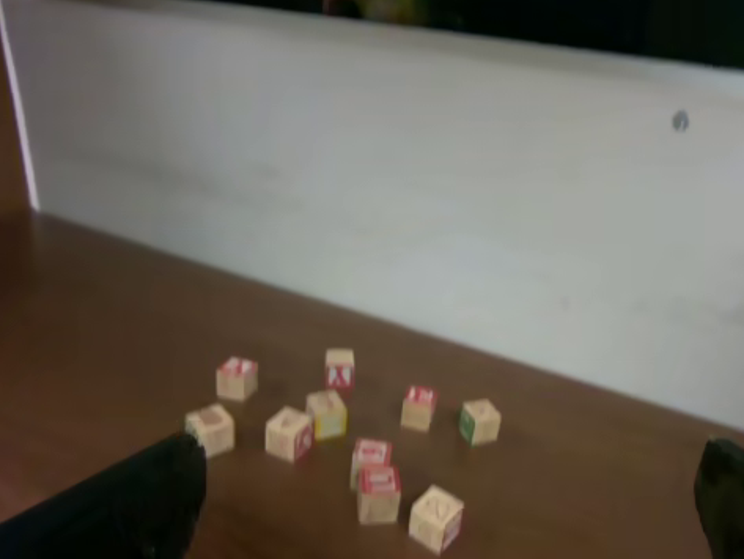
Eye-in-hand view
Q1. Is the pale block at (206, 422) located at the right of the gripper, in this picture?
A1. no

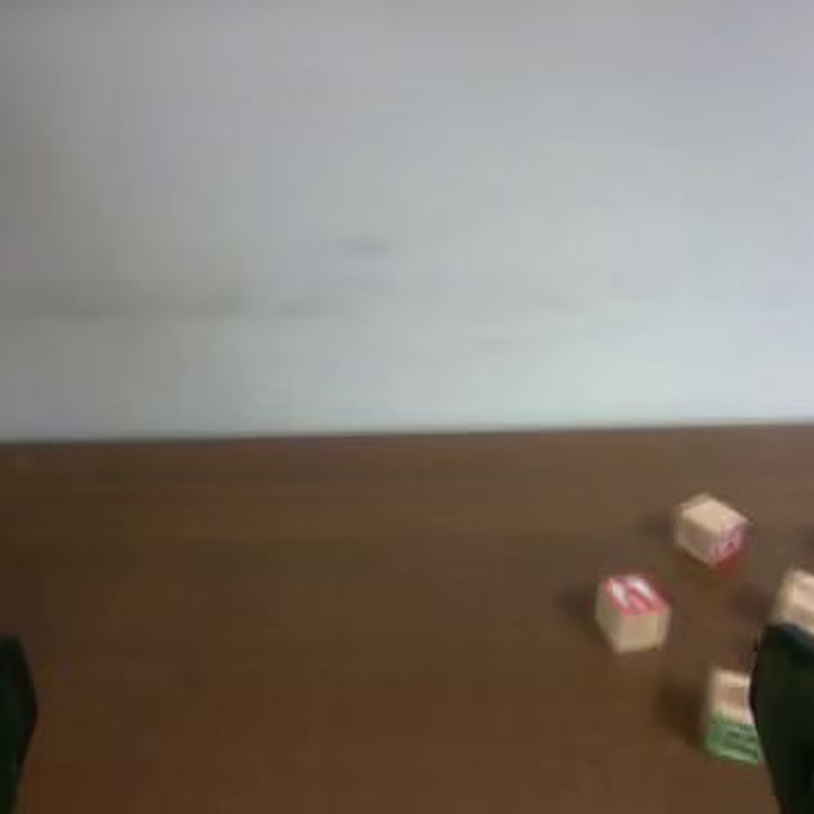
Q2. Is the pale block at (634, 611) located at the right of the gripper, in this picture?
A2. yes

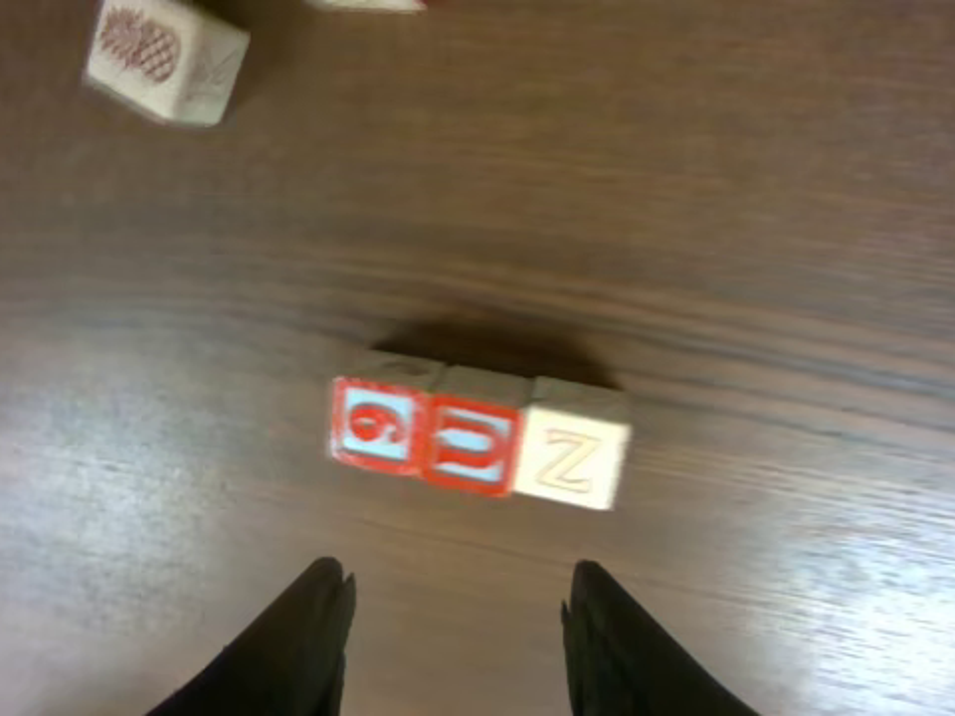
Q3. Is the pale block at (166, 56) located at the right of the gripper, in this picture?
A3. no

